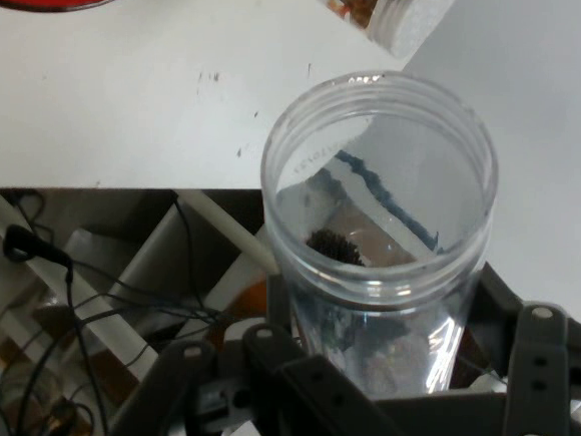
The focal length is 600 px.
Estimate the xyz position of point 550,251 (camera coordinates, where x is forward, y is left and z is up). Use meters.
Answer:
(1.035, -0.438, -0.056)

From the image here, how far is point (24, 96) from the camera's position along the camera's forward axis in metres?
0.319

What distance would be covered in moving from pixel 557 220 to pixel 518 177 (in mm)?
93

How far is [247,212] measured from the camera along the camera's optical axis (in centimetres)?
145.1

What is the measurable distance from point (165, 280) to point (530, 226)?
2.767ft

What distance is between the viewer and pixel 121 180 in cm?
44.6

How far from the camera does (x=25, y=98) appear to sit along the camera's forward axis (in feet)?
1.052

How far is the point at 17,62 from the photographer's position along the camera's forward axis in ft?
0.988

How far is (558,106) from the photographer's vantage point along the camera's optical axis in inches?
38.19

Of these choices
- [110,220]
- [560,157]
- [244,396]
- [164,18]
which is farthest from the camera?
[110,220]

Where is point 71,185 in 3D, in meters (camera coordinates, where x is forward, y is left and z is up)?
(0.403, 0.145, 0.021)

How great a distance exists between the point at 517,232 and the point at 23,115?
90.1cm

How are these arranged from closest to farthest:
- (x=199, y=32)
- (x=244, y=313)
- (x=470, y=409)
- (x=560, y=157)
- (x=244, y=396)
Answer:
(x=470, y=409) → (x=244, y=396) → (x=199, y=32) → (x=560, y=157) → (x=244, y=313)

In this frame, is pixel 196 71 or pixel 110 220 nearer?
pixel 196 71

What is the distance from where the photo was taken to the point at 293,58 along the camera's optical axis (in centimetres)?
52.9

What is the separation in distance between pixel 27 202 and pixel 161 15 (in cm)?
101.5

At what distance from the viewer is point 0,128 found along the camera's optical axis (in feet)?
1.054

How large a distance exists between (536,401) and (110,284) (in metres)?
1.578

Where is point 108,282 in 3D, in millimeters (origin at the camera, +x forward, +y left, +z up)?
(1585, 476, -168)

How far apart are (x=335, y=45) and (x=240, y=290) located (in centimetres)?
79.9

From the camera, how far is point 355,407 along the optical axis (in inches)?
4.06

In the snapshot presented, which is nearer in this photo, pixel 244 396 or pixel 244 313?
pixel 244 396

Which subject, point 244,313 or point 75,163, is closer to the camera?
point 75,163
